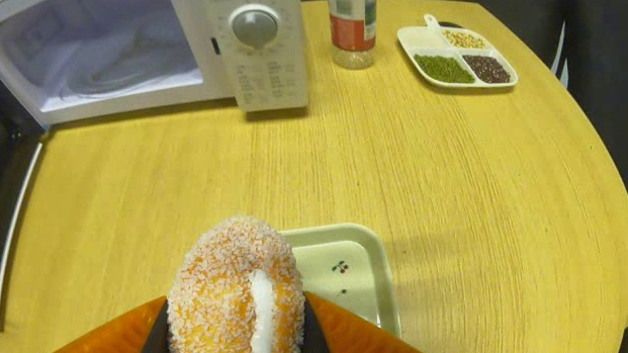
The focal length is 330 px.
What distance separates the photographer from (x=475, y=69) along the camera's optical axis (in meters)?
0.38

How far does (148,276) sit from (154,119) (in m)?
0.23

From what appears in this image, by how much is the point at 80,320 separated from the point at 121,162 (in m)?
0.21

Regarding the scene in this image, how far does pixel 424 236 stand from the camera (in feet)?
0.89

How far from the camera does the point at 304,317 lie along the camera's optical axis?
0.417ft

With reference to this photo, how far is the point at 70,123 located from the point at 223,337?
1.511 feet

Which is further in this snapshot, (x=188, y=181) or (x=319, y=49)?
(x=319, y=49)

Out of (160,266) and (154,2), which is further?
(154,2)

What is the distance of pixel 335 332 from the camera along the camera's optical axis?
0.11m

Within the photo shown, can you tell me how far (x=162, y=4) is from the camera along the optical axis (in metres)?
0.43

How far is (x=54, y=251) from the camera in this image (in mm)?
260

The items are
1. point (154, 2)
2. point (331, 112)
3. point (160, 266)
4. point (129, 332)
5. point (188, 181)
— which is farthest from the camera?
point (154, 2)

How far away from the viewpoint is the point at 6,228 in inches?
9.87

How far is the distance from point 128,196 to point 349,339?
0.964 feet

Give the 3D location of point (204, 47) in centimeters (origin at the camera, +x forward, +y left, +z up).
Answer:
(29.8, 10.8, 15.5)

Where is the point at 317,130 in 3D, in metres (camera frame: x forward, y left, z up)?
(0.349, -0.004, 0.056)

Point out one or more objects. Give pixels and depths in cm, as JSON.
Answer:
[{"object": "crumb-coated orange doughnut", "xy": [236, 314], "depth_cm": 10.7}, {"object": "white microwave", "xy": [151, 24], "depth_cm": 43.3}, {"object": "small pale tray", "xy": [346, 268], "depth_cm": 26.0}]

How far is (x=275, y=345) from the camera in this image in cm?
10.5
